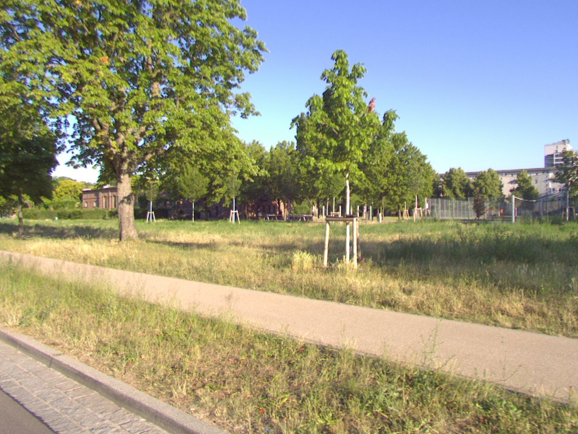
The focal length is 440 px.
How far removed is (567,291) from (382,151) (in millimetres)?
3978

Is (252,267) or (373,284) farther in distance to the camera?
(252,267)

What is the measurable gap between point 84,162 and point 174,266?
950cm

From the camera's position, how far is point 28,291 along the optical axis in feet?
27.6

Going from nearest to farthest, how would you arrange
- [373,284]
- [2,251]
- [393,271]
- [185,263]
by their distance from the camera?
[373,284] < [393,271] < [185,263] < [2,251]

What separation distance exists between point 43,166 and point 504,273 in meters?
21.2

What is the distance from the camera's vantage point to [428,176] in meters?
45.2

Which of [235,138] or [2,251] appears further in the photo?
[2,251]

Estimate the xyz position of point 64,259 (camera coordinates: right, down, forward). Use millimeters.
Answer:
(-7295, 1343, 14414)

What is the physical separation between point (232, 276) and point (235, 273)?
87cm

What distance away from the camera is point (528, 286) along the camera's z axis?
6833 millimetres

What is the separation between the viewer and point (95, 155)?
16.5 meters

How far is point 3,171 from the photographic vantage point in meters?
20.3

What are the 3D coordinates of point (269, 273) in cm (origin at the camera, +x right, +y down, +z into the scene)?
(-41, 118, 946)

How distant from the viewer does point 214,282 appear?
8996 mm

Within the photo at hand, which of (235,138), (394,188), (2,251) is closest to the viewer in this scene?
(235,138)

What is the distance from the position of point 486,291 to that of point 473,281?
2.46ft

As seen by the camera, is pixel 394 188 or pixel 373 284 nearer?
pixel 373 284

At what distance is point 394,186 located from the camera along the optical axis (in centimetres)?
4473

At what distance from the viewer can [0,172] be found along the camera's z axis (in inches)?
819

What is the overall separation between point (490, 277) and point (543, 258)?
7.66ft

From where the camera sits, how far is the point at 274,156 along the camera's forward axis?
178ft

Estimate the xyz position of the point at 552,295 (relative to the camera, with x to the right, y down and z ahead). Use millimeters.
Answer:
(3783, 1094, 6213)
